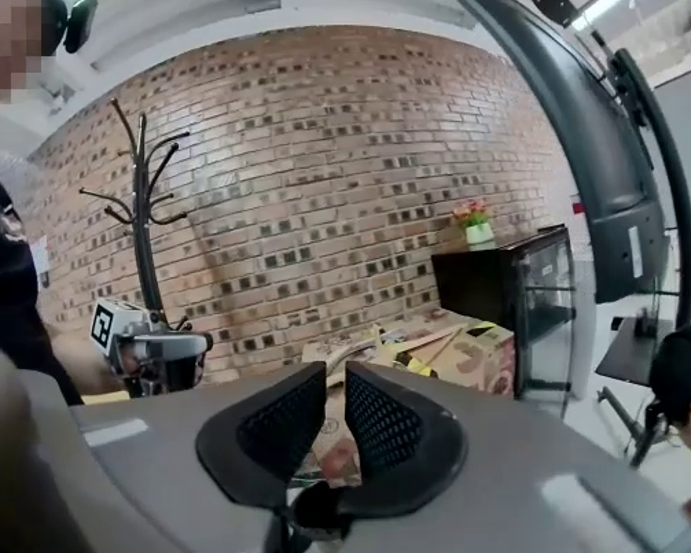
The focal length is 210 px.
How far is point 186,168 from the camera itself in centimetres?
67.2

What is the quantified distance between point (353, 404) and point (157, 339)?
270 mm

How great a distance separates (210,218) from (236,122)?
436 millimetres

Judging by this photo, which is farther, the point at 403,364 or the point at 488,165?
the point at 488,165

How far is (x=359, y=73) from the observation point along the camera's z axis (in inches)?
29.80

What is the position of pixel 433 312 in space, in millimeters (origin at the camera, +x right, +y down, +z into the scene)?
(365, 151, 832)

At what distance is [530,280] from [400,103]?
94.1cm

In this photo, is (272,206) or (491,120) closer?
(272,206)

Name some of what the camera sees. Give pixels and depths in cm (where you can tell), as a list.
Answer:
- black coat rack [143,217]
- black cabinet [503,279]: 49.8 cm

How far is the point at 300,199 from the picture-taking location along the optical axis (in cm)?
76.4

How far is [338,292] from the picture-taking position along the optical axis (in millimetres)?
813

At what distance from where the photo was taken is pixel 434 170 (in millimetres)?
848

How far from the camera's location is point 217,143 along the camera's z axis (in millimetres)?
686

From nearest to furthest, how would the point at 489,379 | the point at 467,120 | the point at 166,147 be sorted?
the point at 489,379 → the point at 166,147 → the point at 467,120

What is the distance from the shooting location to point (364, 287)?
2.717 ft

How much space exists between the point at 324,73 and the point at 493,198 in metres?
1.052

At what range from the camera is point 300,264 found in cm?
78.1

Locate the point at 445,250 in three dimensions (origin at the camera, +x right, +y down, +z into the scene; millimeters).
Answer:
(448, -113, 877)
